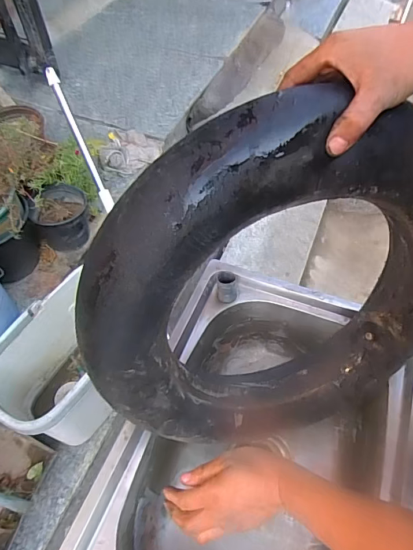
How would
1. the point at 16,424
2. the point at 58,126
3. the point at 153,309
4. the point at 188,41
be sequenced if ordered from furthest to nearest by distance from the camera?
the point at 188,41 → the point at 58,126 → the point at 16,424 → the point at 153,309

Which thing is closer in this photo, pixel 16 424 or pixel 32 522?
pixel 16 424

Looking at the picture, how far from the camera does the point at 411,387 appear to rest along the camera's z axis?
22.01 inches

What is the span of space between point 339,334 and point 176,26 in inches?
72.49

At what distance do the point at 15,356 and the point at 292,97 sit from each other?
0.891 meters

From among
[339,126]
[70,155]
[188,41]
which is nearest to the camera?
[339,126]

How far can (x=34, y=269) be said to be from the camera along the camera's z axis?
1.087 m

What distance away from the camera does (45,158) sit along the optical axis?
105.2 centimetres

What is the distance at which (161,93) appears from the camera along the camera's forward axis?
1531mm

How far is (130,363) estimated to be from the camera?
0.387 metres

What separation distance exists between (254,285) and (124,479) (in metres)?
0.351

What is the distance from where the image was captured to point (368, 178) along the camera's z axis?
335 mm

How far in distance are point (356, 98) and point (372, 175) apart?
0.221 ft

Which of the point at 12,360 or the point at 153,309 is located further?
the point at 12,360

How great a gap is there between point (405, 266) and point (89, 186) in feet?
2.980

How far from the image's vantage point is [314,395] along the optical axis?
54.5 cm

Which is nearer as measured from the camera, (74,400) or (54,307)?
(74,400)

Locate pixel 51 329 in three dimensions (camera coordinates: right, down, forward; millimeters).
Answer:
(-396, 138, 1006)

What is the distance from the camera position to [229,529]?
0.423 meters

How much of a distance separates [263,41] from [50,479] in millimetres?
1824

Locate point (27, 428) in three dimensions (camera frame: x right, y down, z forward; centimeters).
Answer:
(-34.9, 30.0, 76.7)

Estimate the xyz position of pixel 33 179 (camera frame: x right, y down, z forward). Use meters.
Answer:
(-0.448, -0.249, 1.021)

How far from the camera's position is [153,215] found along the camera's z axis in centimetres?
31.1
